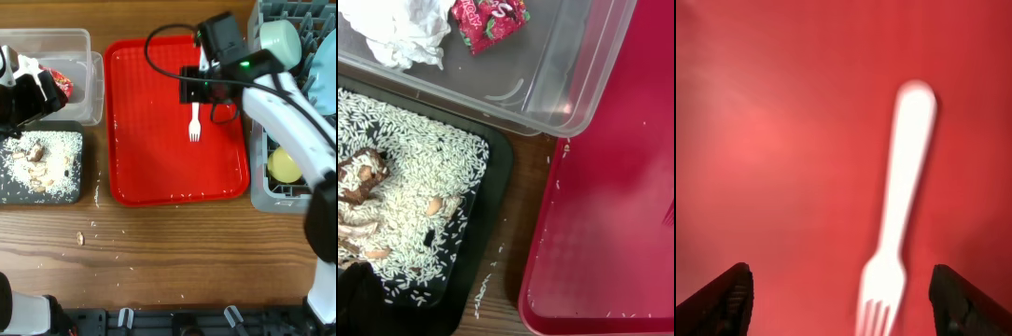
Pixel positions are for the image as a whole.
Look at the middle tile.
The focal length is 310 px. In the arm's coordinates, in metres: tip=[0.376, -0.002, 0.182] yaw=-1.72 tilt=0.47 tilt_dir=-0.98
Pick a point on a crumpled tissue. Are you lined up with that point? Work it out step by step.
Crumpled tissue: pixel (400, 31)
Spot straight below the gripper: (451, 178)
Gap right in the picture ≈ -0.036 m
Gap up in the picture ≈ 0.111 m
Picture right, in the arm's axes = (cos(yaw), sin(yaw)) = (cos(-1.72), sin(-1.72)) = (-0.149, -0.989)
Picture up, in the arm's axes = (-sin(yaw), cos(yaw)) = (0.989, -0.149)
Move = gap right * picture right + gap up * picture up = -0.036 * (-0.149, -0.989) + 0.111 * (0.989, -0.149) = (0.115, 0.019) m
Target = tip + move = (0.376, -0.002) + (0.115, 0.019) = (0.491, 0.017) m
Distance to move = sqrt(0.115^2 + 0.019^2) = 0.117 m
Lined up (within 0.02 m)? 0.117 >= 0.02, so no
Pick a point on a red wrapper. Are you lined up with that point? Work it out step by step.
Red wrapper: pixel (488, 17)
Spot straight below the gripper: (451, 178)
Gap right in the picture ≈ 0.029 m
Gap up in the picture ≈ 0.129 m
Picture right, in the arm's axes = (cos(yaw), sin(yaw)) = (cos(-1.72), sin(-1.72)) = (-0.149, -0.989)
Picture up, in the arm's axes = (-sin(yaw), cos(yaw)) = (0.989, -0.149)
Move = gap right * picture right + gap up * picture up = 0.029 * (-0.149, -0.989) + 0.129 * (0.989, -0.149) = (0.123, -0.048) m
Target = tip + move = (0.376, -0.002) + (0.123, -0.048) = (0.499, -0.050) m
Distance to move = sqrt(0.123^2 + (-0.048)^2) = 0.132 m
Lined up (within 0.02 m)? 0.132 >= 0.02, so no
